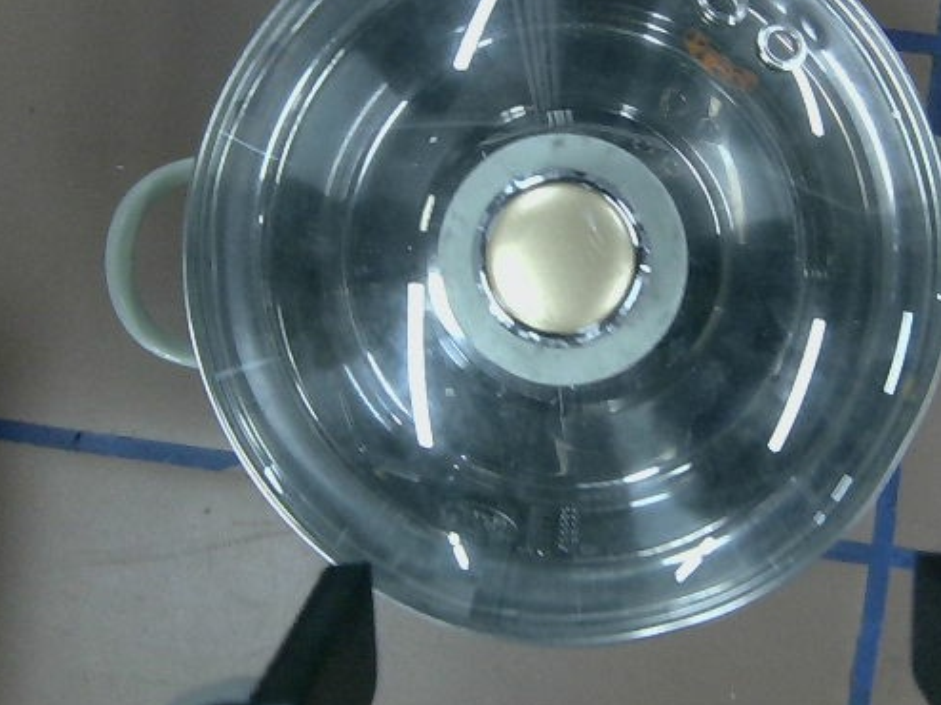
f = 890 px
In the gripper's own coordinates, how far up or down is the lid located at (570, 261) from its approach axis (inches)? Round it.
The up/down move of the end effector in its own frame that lines it up with the lid located at (570, 261) is 2 inches up.
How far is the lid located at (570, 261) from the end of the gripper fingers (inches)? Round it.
The lid located at (570, 261) lies roughly 3 inches from the fingertips.
